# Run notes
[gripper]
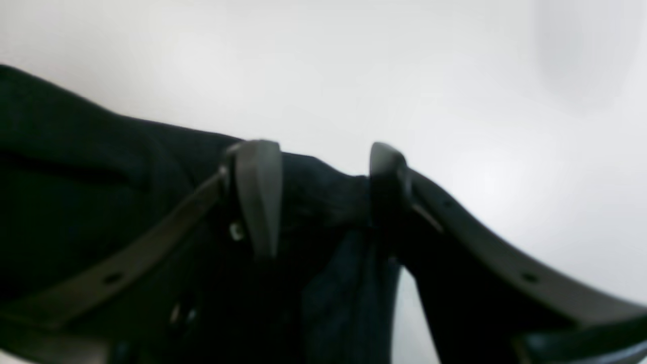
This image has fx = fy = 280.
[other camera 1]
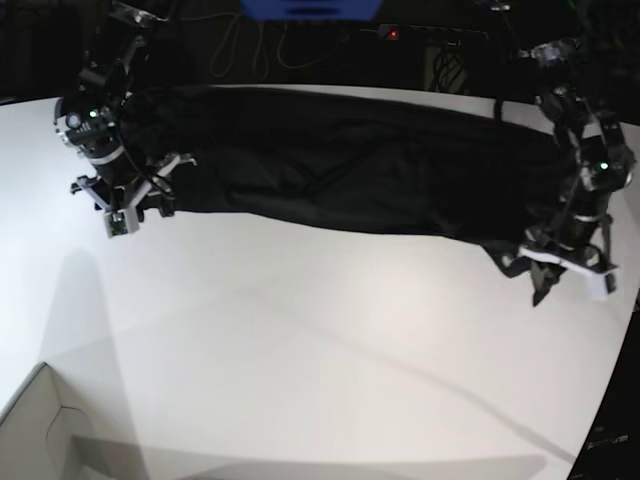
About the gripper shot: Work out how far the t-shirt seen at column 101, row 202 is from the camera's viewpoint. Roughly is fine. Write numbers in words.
Fifteen centimetres.

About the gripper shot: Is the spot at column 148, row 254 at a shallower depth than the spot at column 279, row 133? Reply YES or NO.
YES.

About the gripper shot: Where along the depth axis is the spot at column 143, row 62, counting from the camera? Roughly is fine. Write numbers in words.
Eighteen centimetres.

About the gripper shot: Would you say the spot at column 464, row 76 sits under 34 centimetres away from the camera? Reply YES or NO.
YES.

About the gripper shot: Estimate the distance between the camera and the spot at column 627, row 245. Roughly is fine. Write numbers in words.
Nineteen centimetres.

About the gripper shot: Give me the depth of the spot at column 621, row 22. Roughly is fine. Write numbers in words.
Twenty centimetres.

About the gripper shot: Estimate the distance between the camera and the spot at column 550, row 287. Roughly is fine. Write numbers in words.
Five centimetres.

